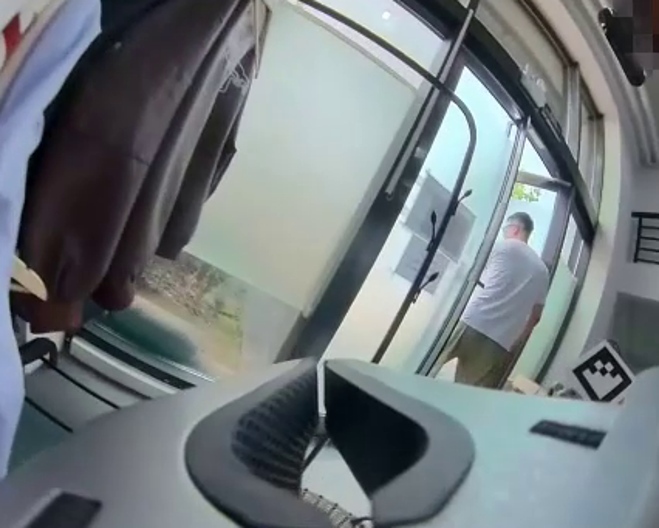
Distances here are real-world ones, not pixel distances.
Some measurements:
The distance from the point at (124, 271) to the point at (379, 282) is 0.96 m.
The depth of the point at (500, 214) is 1.20 m.
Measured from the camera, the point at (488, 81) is 1.09 m away.
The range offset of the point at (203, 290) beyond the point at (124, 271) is 0.59 m.
